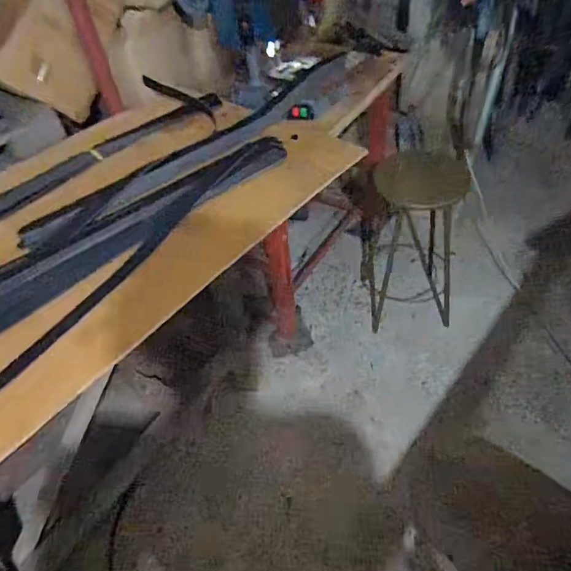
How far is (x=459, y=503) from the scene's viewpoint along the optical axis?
1.355 m

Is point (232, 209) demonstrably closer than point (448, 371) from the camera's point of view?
Yes

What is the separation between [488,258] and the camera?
6.226 ft

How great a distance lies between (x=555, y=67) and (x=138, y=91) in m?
1.389

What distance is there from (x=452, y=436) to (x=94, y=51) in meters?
1.607

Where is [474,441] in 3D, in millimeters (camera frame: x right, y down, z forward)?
(618, 510, 1489)

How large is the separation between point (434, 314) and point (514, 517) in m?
0.692

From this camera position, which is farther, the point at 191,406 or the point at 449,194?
the point at 449,194

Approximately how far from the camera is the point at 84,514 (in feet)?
4.218

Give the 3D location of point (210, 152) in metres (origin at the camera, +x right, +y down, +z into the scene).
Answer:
(-0.200, -0.353, 1.212)

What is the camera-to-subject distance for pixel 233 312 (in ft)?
5.188

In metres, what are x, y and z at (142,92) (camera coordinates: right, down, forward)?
(-0.449, -0.607, 1.435)

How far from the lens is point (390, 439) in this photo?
4.934 ft

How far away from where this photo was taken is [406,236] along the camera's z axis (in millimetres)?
1993

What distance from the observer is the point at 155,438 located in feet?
4.766

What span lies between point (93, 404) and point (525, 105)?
1.896 m

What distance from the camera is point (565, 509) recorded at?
1209mm

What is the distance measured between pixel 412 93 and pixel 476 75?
38.3 centimetres

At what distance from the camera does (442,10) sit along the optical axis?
1849 mm

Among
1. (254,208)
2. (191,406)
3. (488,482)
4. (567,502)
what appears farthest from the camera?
(191,406)

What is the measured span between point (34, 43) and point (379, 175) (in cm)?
138.1

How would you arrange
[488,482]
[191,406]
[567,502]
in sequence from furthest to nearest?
[191,406] → [488,482] → [567,502]

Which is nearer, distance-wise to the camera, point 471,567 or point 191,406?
point 471,567
